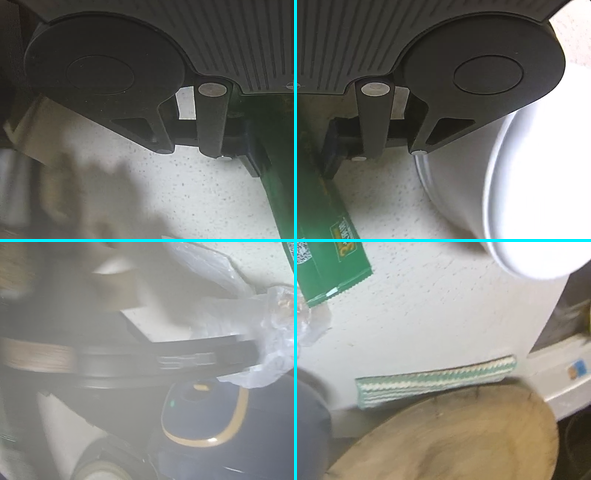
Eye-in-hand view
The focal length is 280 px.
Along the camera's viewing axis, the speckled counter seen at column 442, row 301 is 8.8 in out.
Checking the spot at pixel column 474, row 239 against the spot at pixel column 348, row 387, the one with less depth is the spot at pixel column 474, row 239.
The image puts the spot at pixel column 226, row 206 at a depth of 7.9 in.
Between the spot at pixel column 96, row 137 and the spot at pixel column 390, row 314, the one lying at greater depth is the spot at pixel column 390, row 314.
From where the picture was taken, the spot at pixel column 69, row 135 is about 7.1 in away.
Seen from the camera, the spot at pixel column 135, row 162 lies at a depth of 7.4 in.
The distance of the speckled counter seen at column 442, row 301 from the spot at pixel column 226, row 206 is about 8.1 in.
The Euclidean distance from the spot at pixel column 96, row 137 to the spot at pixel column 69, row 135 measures 1.6 in.
